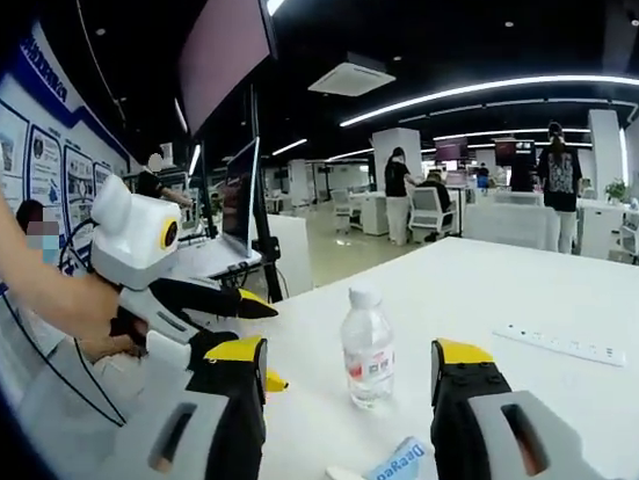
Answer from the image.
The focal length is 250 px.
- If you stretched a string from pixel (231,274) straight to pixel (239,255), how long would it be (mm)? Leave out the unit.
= 62
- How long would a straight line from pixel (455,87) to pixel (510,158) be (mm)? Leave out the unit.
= 1534
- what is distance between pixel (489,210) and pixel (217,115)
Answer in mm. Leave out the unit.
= 1112
